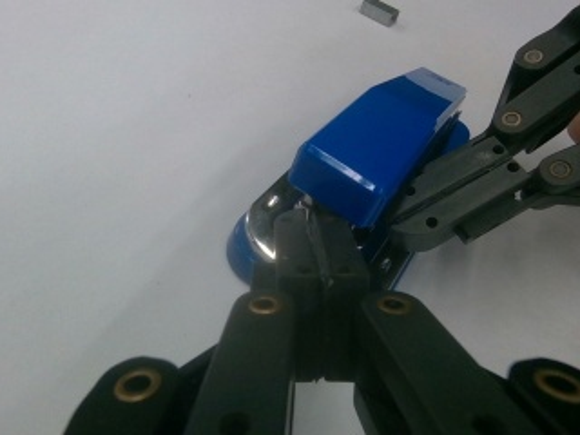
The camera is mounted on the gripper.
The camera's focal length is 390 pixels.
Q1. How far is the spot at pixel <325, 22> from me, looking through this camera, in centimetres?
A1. Somewhere near 26.1 cm.

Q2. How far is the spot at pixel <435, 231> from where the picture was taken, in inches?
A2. Estimated at 4.6 in.

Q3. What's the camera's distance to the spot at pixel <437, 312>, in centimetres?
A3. That's 14.2 cm.

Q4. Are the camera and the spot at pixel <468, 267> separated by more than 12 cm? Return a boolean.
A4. True

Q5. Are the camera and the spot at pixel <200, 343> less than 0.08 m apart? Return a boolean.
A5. False

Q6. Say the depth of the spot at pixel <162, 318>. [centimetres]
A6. I'd estimate 12.2 cm.

